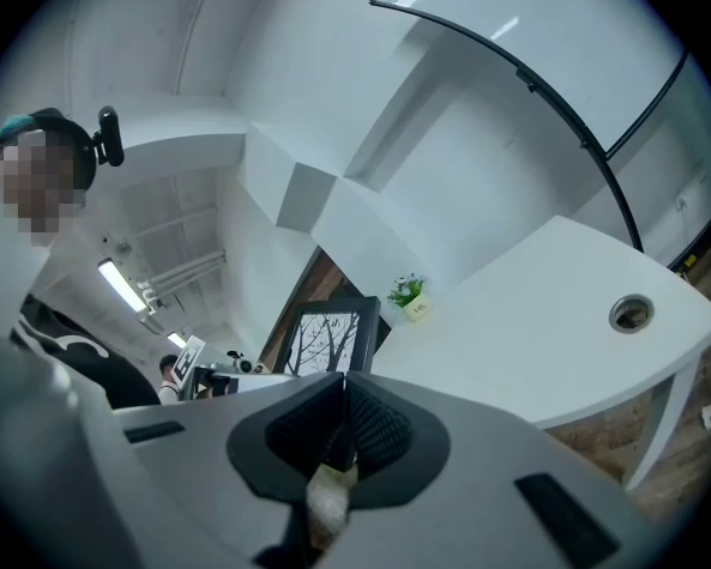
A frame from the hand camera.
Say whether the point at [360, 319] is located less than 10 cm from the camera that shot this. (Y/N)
N
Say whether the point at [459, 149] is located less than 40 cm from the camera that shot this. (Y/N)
N
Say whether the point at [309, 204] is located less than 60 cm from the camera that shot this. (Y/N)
N
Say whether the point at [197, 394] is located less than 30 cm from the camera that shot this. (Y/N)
Y
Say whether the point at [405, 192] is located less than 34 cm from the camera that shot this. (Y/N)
N
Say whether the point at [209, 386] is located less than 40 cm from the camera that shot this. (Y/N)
Y
